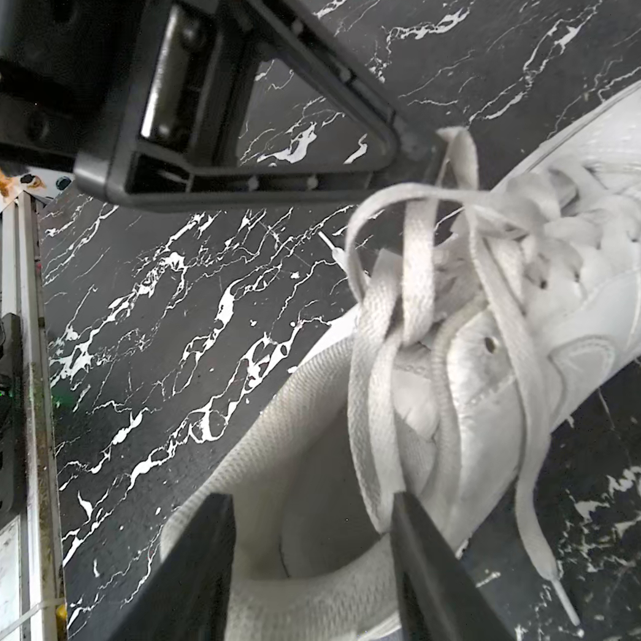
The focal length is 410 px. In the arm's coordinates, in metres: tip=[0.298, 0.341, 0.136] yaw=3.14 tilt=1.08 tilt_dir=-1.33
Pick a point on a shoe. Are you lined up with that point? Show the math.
Shoe: pixel (583, 256)
Spot straight below the gripper: (357, 521)
Gap right in the picture ~ 0.077 m
Gap up in the picture ~ 0.067 m
Picture right, in the arm's axes = (cos(yaw), sin(yaw)) = (cos(3.14), sin(3.14)) = (-1.000, 0.002)
Picture up, in the arm's axes = (-sin(yaw), cos(yaw)) = (-0.002, -1.000)
Move = gap right * picture right + gap up * picture up = 0.077 * (-1.000, 0.002) + 0.067 * (-0.002, -1.000) = (-0.077, -0.067) m
Target = tip + move = (0.298, 0.341) + (-0.077, -0.067) = (0.221, 0.274) m
Distance to move = sqrt((-0.077)**2 + (-0.067)**2) = 0.102 m
Lined up (within 0.02 m)? 0.102 >= 0.02, so no
